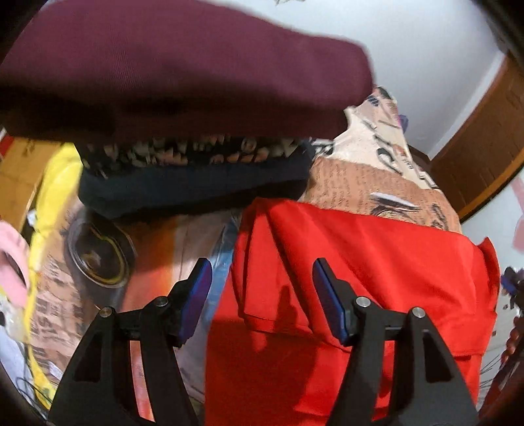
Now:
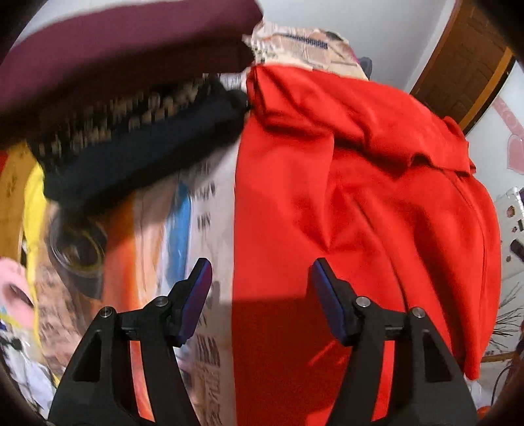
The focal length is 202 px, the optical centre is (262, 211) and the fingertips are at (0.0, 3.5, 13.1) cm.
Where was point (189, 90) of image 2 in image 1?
[285, 147]
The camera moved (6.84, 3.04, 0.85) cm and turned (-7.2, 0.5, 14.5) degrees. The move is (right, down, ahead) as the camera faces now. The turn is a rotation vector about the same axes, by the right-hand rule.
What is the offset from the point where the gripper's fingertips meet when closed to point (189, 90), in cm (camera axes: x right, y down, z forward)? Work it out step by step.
In image 1: (285, 147)
Lens distortion: too large to triangulate
Depth ≈ 15.1 cm
Right of the camera ≈ -6.7 cm
Down from the camera ≈ -11.0 cm
From the fingertips = (right, down, depth) - fingertips = (-6.7, -11.0, 15.1) - (0.0, 3.5, 13.1) = (-6.7, -14.5, 2.0) cm
Is that point where the fingertips would close? no
